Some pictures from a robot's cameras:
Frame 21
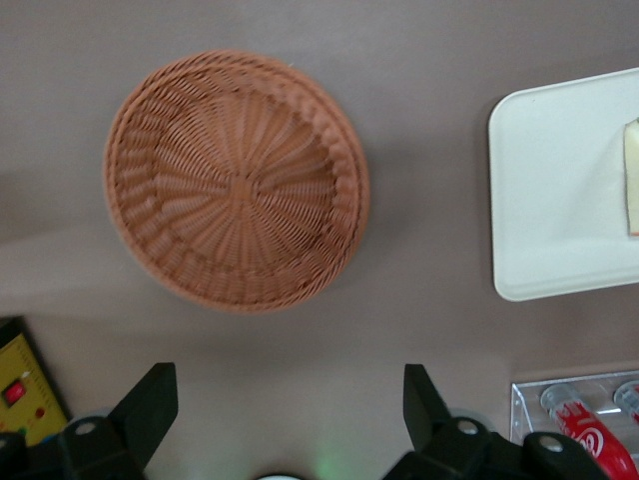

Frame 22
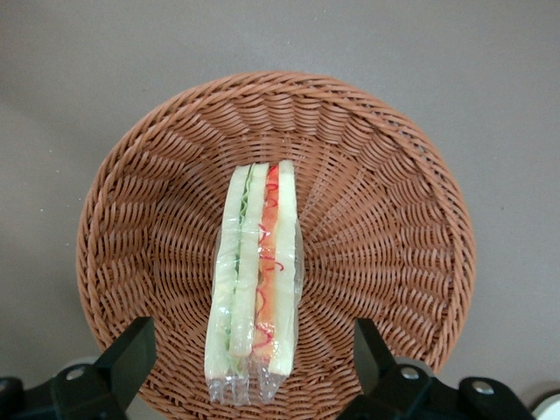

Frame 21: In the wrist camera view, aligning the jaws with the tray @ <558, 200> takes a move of 30.6 centimetres right and 5.4 centimetres up.
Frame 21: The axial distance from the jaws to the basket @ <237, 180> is 32.0 centimetres.
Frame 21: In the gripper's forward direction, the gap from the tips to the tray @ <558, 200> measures 32.4 centimetres.
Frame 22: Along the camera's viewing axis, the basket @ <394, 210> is 28.8 centimetres out.
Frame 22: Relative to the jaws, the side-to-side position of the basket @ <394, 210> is 10.8 centimetres right.
